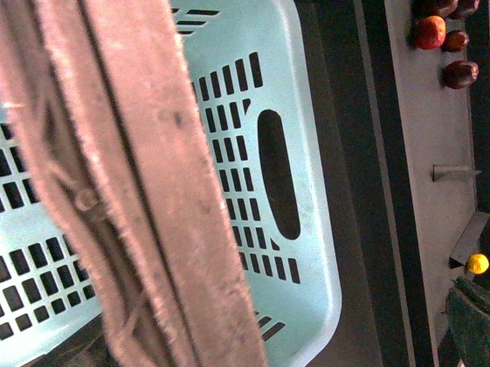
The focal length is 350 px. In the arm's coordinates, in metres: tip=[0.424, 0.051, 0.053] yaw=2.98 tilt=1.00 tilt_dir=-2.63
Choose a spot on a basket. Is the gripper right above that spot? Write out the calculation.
Basket: pixel (281, 105)
Where the gripper would land: (5, 235)
Gap right in the image: about 0.119 m
Gap up in the image: about 0.104 m
Image right, in the arm's axes = (cos(yaw), sin(yaw)) = (cos(2.98), sin(2.98)) = (-0.987, 0.161)
Image up, in the arm's axes = (-sin(yaw), cos(yaw)) = (-0.161, -0.987)
Move = gap right * image right + gap up * image up = 0.119 * (-0.987, 0.161) + 0.104 * (-0.161, -0.987) = (-0.134, -0.083) m
Target = tip + move = (0.424, 0.051) + (-0.134, -0.083) = (0.290, -0.032) m
Distance to move = sqrt((-0.134)^2 + (-0.083)^2) = 0.158 m
Lined up (within 0.02 m)? 0.158 >= 0.02, so no
